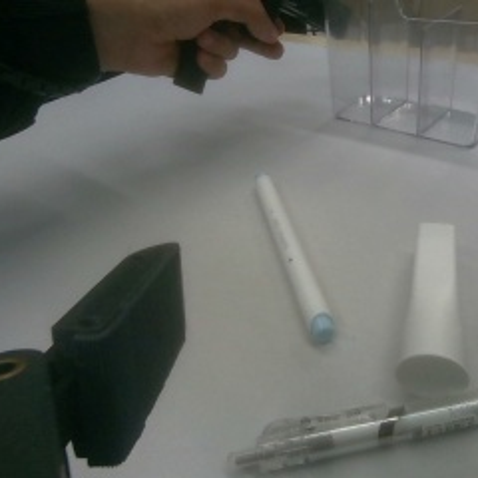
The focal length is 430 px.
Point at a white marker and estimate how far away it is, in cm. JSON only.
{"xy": [301, 277], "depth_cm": 21.8}
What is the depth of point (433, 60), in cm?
29.2
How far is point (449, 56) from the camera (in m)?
0.28
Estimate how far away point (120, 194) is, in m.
0.33
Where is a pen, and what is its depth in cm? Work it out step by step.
Location: (305, 441)
Edges: (375, 405), (383, 442)
Span in pixels = sqrt((383 - 375)^2 + (442 - 405)^2) = 38 px
Physical span ≈ 1.3 cm
Distance from the camera = focal length * physical span / span in pixels = 430 * 1.3 / 38 = 14.7 cm
